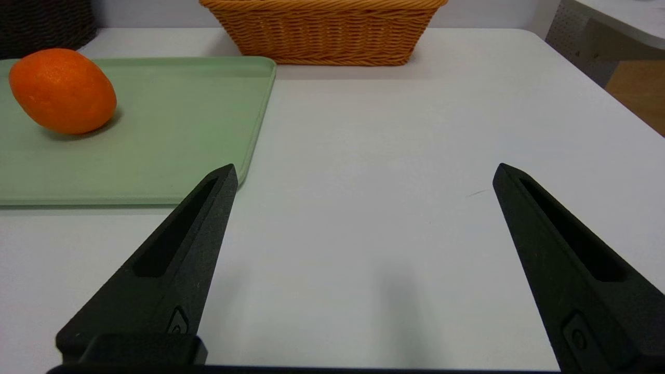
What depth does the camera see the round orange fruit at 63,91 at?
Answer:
Roughly 289 mm.
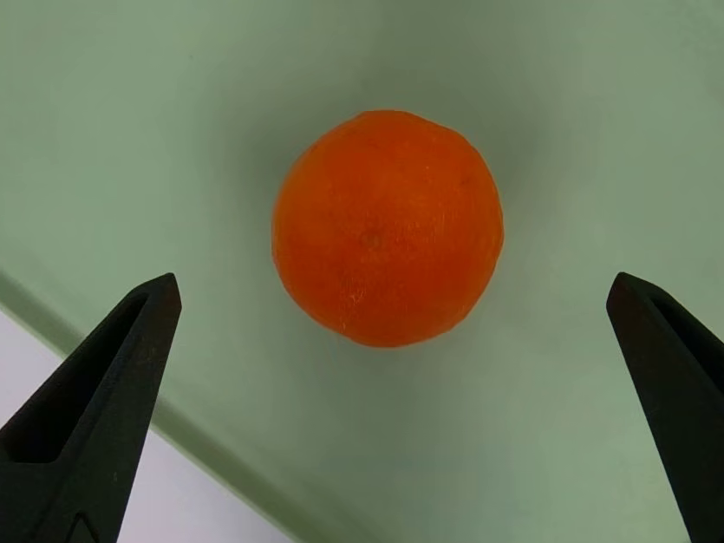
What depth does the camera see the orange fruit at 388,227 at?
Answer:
Roughly 153 mm.
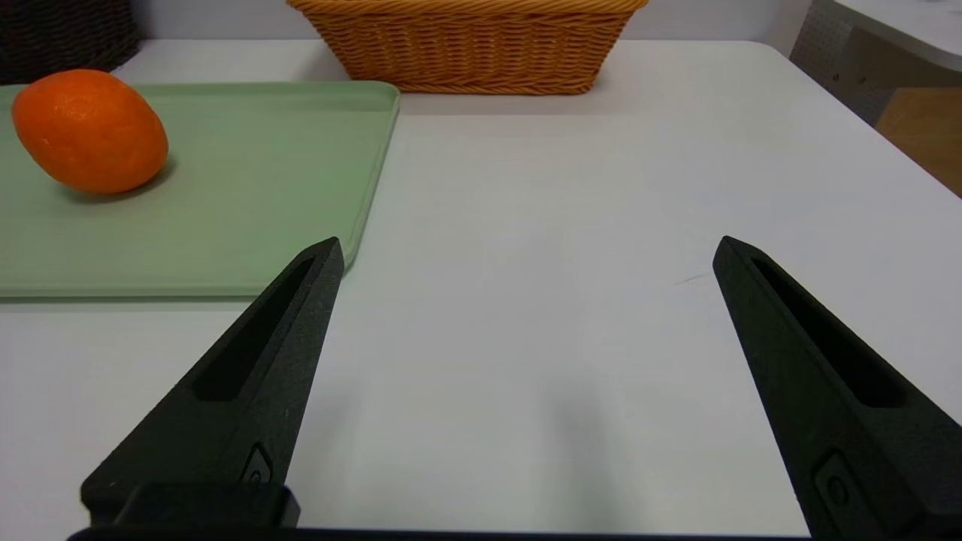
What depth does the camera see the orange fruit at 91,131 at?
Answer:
Roughly 289 mm.
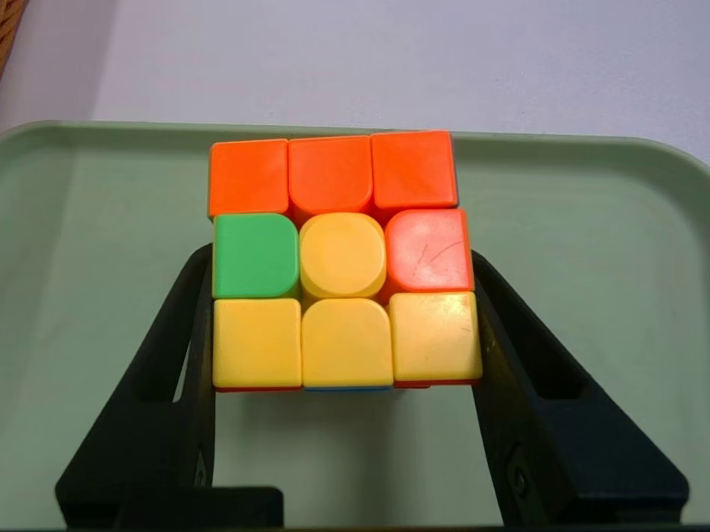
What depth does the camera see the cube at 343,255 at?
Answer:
Roughly 108 mm.
